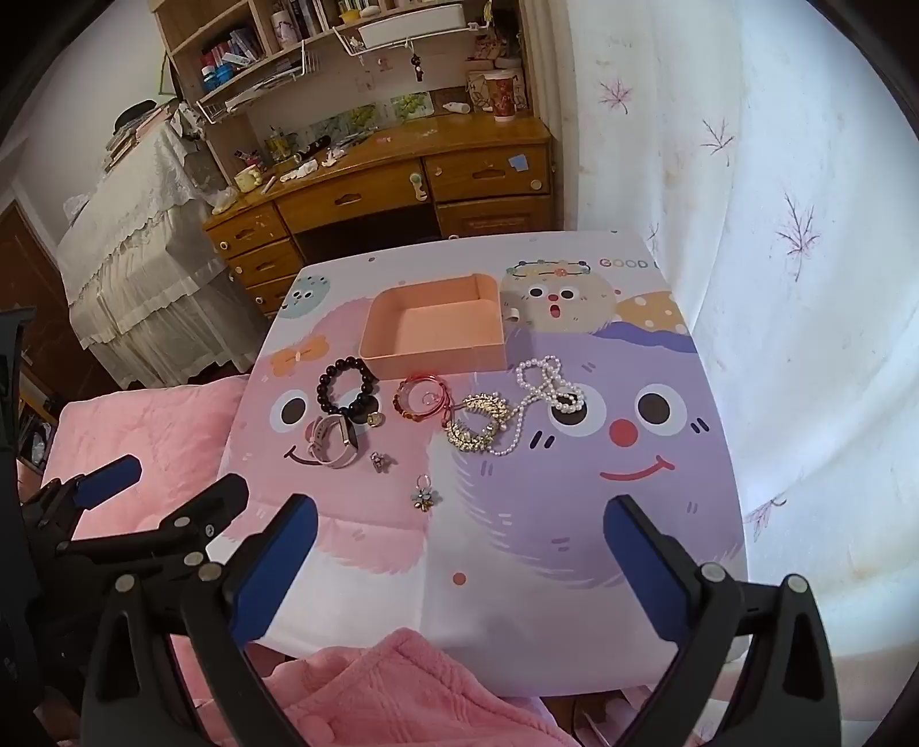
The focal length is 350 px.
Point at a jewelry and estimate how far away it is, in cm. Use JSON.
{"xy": [343, 364], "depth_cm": 46.4}
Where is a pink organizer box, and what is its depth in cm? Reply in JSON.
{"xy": [441, 328], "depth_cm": 47.5}
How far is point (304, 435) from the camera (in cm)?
42.4
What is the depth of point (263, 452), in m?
0.42
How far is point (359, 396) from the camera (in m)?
0.43
